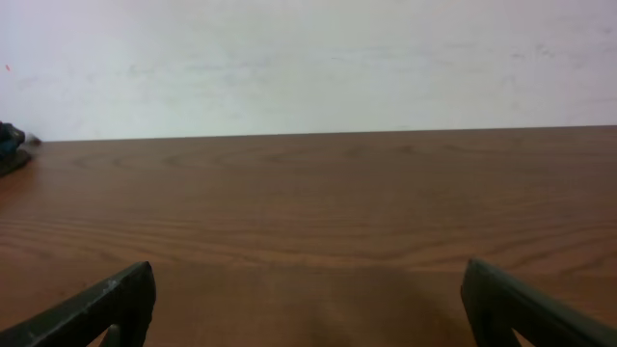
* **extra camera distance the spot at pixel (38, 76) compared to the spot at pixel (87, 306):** 57.9 centimetres
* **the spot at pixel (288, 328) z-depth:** 26.8 centimetres
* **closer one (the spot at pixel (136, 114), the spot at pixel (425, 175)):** The spot at pixel (425, 175)
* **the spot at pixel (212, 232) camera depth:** 38.8 centimetres
